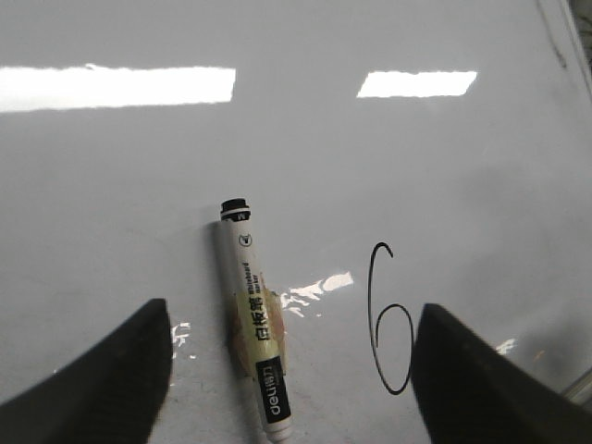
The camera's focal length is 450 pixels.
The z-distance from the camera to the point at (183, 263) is 234 mm.
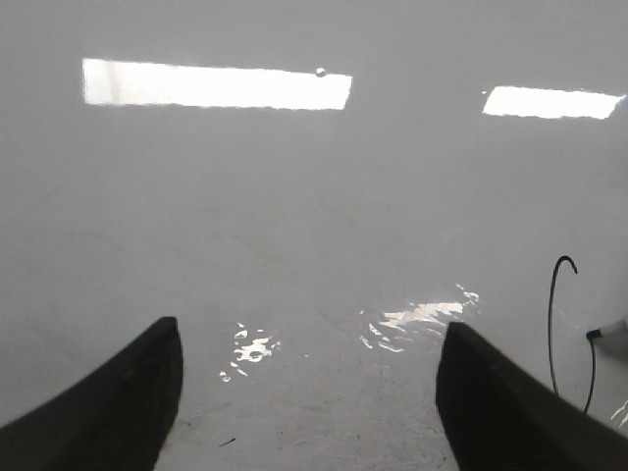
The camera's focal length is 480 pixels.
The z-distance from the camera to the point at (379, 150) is 254 mm.
